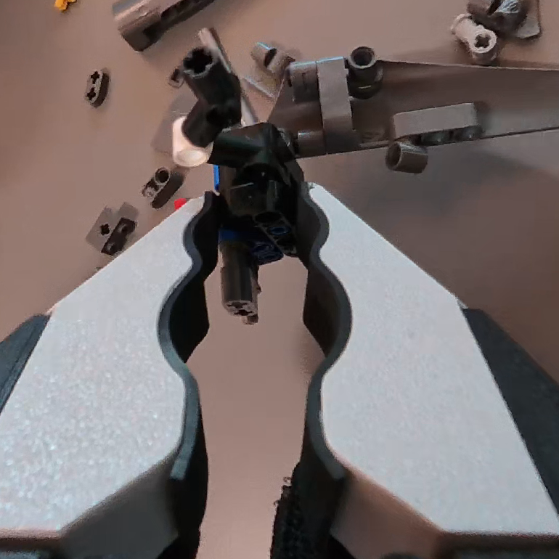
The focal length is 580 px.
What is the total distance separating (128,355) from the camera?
85mm

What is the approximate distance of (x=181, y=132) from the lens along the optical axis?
0.392 feet

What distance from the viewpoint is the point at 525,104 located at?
0.152m

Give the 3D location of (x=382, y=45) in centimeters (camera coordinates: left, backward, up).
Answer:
(-3.4, -19.4, 7.9)

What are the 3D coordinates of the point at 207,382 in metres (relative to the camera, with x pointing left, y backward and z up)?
(0.026, -0.202, -0.034)

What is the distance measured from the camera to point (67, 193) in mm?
238

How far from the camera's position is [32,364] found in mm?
83

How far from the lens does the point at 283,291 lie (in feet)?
0.643

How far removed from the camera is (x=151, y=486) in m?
0.068

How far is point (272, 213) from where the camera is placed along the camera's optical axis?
0.443 feet

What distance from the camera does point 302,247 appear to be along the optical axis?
0.432 ft
